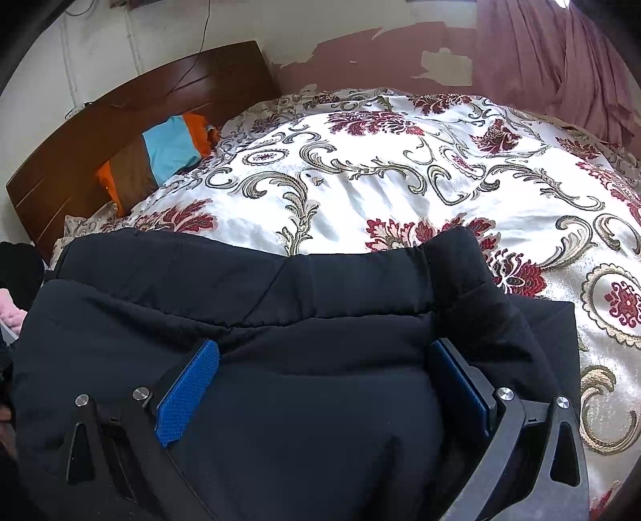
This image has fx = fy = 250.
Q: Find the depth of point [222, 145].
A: 81 centimeters
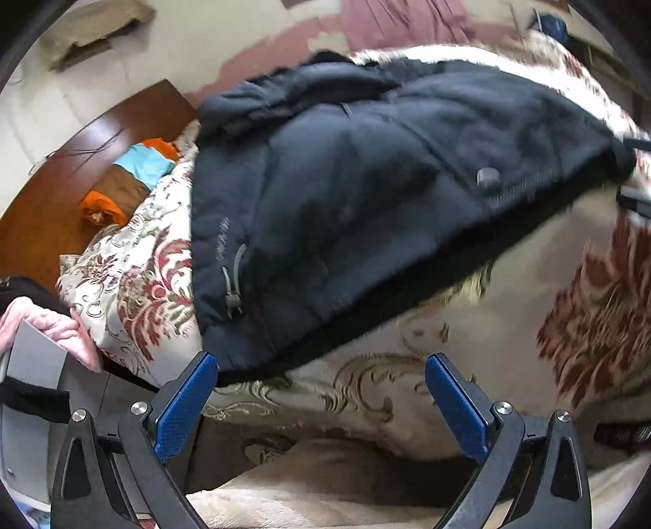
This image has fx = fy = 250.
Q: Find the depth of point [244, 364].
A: 15 centimeters
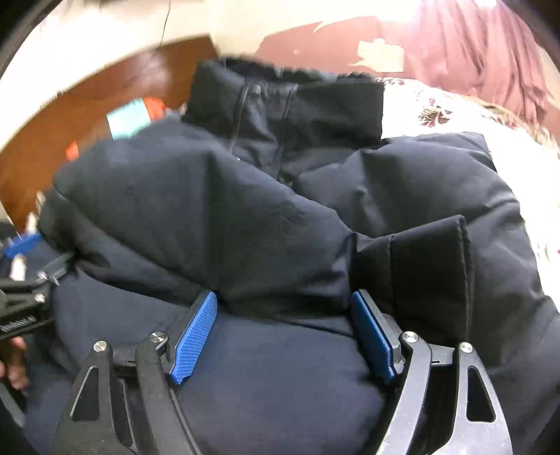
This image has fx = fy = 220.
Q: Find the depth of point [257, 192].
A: 10 centimeters
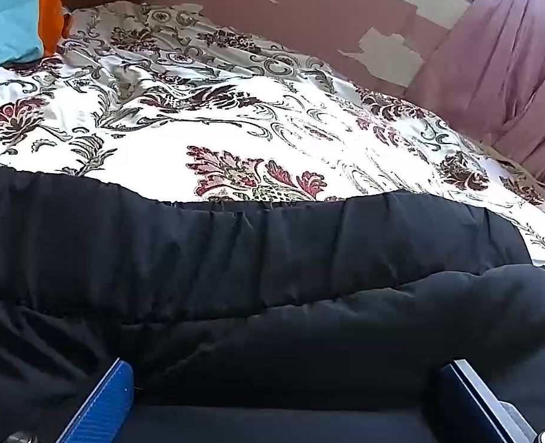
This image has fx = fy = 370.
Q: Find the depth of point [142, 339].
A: 11 centimeters
